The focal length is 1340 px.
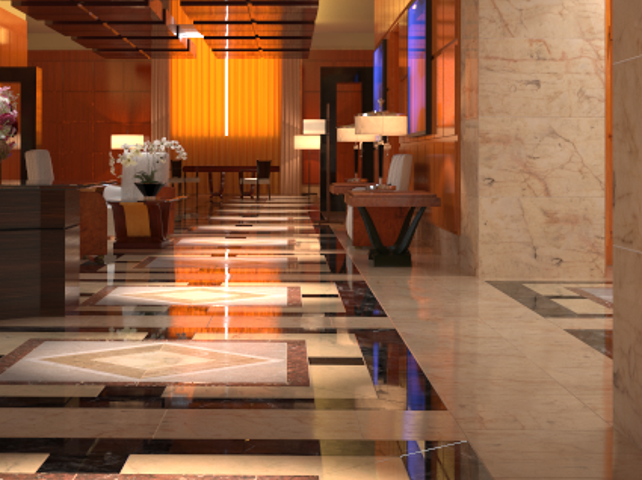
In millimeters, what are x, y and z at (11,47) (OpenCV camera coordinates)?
(-6175, -3835, 26246)

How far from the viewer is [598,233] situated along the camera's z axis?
1014 cm

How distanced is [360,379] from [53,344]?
5.53 ft

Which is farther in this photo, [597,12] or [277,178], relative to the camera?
[277,178]

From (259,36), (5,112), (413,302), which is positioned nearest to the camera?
(5,112)

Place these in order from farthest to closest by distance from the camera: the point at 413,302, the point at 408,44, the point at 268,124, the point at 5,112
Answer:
the point at 268,124 > the point at 408,44 > the point at 413,302 > the point at 5,112

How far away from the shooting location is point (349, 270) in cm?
1066

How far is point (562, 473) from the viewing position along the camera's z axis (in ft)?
12.6

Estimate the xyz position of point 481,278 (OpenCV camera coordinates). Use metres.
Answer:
(1.18, 0.28, 10.05)

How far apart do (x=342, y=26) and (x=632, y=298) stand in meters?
29.0

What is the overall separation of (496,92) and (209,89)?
24807 mm

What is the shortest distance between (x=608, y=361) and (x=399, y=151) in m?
10.8

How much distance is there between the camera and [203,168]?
29.2 m

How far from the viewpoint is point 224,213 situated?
2195cm

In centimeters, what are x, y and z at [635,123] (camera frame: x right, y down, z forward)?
(97, -36, 417)

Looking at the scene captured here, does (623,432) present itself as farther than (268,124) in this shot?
No

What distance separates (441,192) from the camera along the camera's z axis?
1209cm

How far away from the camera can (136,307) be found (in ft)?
26.1

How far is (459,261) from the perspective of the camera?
11206 millimetres

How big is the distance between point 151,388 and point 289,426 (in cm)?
88

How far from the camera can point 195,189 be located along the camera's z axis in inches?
1357

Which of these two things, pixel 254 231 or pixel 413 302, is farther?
pixel 254 231

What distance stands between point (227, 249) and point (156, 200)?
2.83 ft
